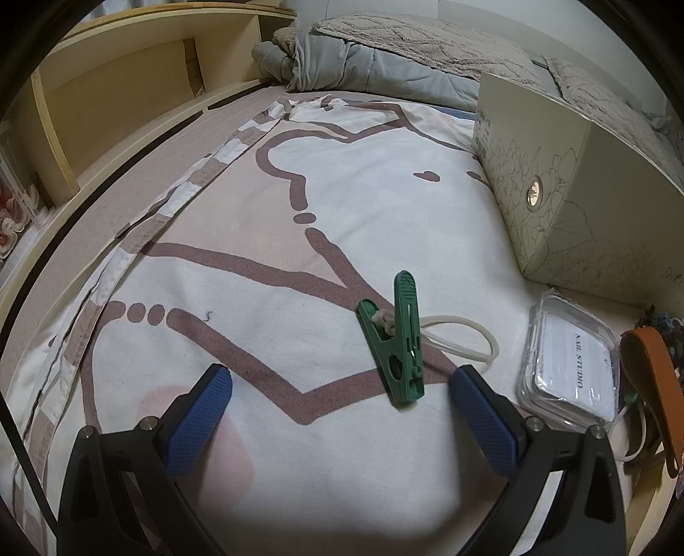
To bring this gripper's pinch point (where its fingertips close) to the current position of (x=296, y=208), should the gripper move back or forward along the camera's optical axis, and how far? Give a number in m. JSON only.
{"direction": "forward", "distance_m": 0.039}

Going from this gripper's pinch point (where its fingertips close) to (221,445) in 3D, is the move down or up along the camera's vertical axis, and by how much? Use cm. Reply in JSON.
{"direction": "down", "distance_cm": 2.4}

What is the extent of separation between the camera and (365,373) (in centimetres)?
10.7

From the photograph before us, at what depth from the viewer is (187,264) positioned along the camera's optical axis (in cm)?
13.1

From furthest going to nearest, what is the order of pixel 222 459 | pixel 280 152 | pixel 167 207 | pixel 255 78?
1. pixel 255 78
2. pixel 280 152
3. pixel 167 207
4. pixel 222 459

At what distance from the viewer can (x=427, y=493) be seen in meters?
0.074

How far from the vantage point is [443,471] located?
3.14 inches

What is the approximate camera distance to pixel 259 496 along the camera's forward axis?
0.071 meters

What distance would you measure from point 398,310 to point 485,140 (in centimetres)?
26.3

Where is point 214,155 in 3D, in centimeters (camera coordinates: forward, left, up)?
(19.4, 11.2, 12.4)

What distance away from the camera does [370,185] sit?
19.8cm

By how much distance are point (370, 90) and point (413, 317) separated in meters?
0.655

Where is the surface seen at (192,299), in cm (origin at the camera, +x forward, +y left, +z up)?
(11.8, 7.4, -0.4)

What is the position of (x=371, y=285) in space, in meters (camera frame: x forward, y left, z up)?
(0.136, -0.017, 0.004)

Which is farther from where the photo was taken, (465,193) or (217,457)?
(465,193)

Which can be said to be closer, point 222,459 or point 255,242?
point 222,459

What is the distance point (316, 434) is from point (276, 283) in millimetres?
75

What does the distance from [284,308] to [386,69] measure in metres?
0.653

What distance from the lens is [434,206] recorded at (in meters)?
0.186

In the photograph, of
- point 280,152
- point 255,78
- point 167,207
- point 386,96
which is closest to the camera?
point 167,207

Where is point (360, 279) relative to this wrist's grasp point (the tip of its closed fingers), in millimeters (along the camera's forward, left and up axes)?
(7, -11, 42)

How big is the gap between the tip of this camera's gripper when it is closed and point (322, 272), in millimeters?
47

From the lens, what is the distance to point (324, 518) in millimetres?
68

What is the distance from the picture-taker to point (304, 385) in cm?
10.1

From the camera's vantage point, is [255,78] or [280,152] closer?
[280,152]

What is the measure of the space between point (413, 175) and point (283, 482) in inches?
9.55

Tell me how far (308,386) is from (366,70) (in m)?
0.683
